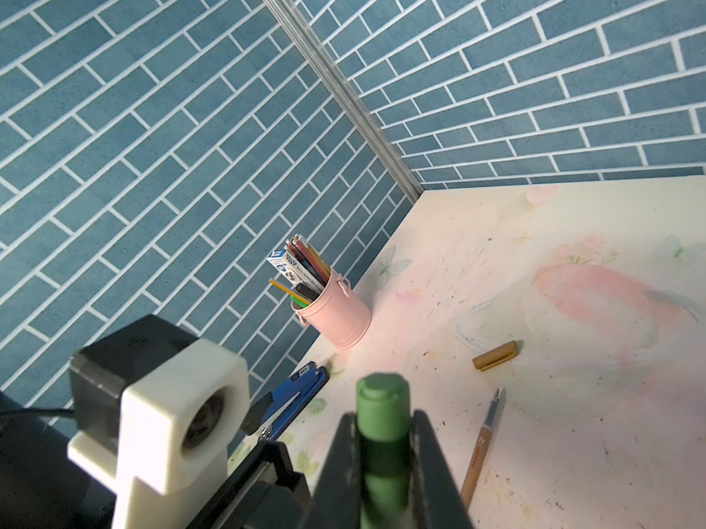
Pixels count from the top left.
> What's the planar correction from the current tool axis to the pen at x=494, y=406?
Right by 13.1 centimetres / down by 26.7 centimetres.
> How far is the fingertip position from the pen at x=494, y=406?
About 36.8 centimetres.
